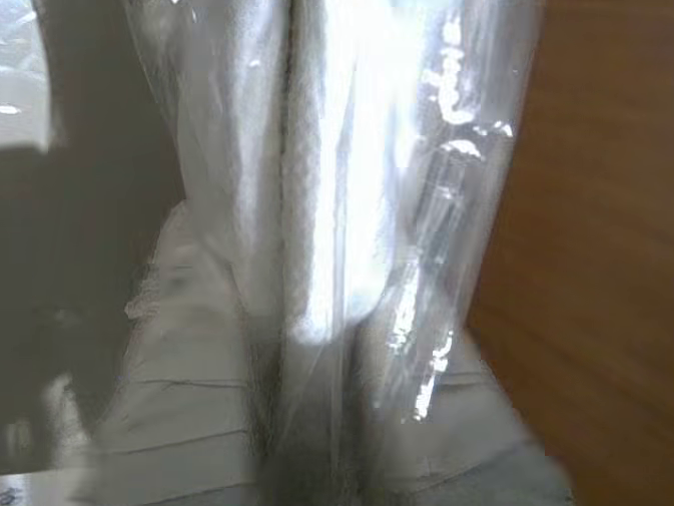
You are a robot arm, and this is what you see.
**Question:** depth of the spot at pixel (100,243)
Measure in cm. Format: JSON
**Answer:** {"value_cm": 37.1}

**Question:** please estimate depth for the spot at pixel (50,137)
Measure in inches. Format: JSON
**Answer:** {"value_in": 13.3}

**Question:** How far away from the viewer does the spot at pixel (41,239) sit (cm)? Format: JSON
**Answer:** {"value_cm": 35.1}

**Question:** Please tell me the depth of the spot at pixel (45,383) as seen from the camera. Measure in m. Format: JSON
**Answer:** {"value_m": 0.379}

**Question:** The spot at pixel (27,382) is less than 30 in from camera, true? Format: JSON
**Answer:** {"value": true}

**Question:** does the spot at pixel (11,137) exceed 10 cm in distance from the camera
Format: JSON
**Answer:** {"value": true}

